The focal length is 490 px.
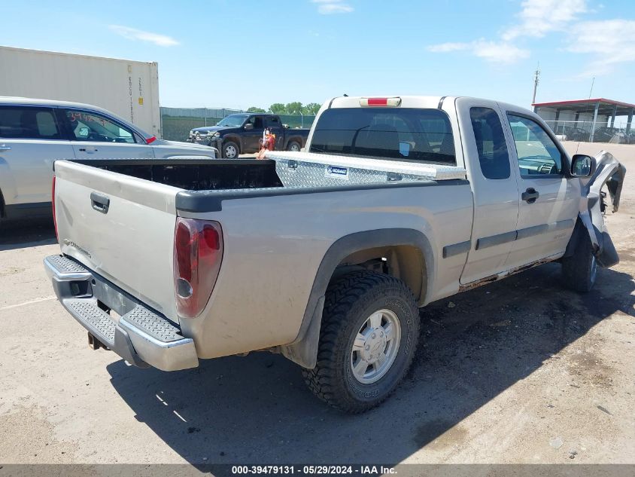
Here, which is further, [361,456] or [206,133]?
[206,133]

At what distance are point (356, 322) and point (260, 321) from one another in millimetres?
665

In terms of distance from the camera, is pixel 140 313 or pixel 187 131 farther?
pixel 187 131

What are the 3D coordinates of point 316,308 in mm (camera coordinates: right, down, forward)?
(-6, 388, 2742)

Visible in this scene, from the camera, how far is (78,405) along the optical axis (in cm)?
313

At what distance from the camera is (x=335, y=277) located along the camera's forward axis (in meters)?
3.17

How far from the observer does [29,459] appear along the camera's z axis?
2.65m

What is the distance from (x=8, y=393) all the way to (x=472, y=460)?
2921mm

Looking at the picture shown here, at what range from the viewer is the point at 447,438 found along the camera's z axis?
9.64ft

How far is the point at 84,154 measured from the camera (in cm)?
721

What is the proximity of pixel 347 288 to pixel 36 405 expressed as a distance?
6.86 feet

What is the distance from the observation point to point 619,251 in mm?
7430

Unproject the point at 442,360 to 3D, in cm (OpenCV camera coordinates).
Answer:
(98, 96, 388)

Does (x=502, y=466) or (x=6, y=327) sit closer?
(x=502, y=466)

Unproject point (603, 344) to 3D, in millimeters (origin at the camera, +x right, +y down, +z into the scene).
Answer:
(2443, 908, 4233)

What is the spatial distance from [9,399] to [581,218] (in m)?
5.16

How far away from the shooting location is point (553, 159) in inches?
183

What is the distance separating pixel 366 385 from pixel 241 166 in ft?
7.75

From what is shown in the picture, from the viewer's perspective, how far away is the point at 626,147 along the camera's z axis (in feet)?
128

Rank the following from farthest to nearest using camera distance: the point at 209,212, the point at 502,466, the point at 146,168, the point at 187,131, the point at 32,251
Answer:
the point at 187,131, the point at 32,251, the point at 146,168, the point at 502,466, the point at 209,212

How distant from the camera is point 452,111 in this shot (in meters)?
3.79

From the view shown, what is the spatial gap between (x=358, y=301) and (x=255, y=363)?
4.14ft

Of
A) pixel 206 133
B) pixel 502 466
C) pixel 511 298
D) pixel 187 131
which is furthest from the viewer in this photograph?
pixel 187 131
